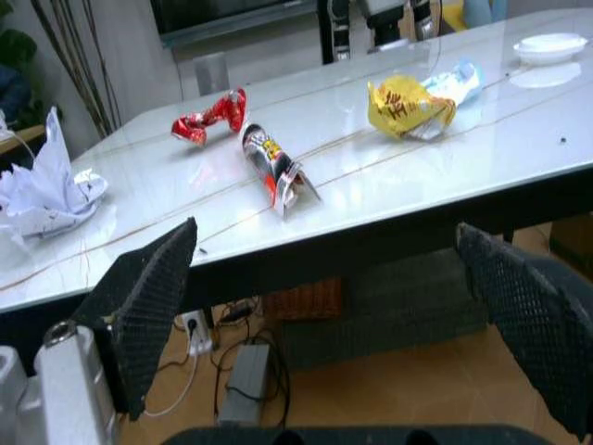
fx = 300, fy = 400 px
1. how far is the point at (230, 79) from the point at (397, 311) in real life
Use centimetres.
196.3 cm.
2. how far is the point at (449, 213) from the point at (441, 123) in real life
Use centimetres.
10.8 cm.
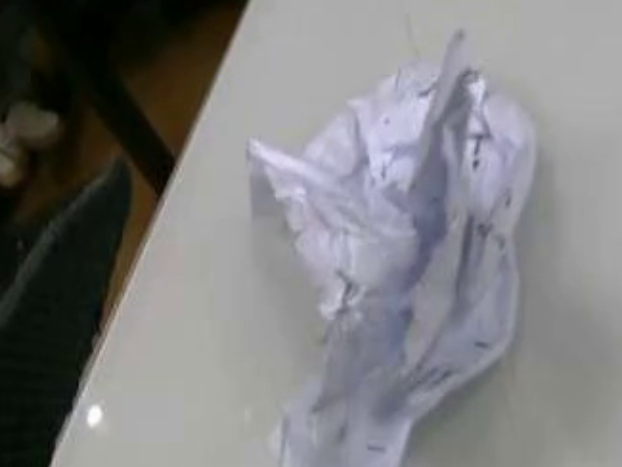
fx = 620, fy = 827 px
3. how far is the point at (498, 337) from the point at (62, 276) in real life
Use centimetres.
15.5 cm.
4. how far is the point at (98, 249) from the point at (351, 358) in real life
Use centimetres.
9.3 cm.
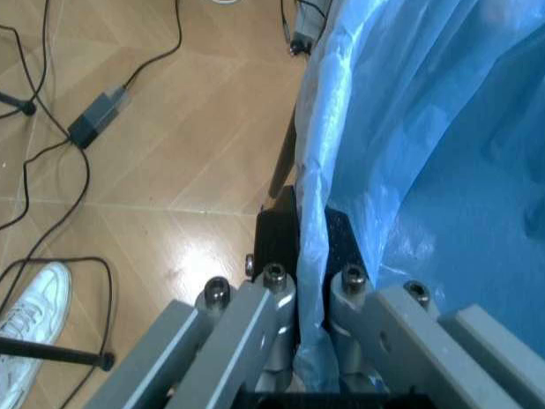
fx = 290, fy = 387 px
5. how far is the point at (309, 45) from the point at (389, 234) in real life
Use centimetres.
81.9 cm.
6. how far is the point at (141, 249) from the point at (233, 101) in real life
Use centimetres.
41.8 cm.
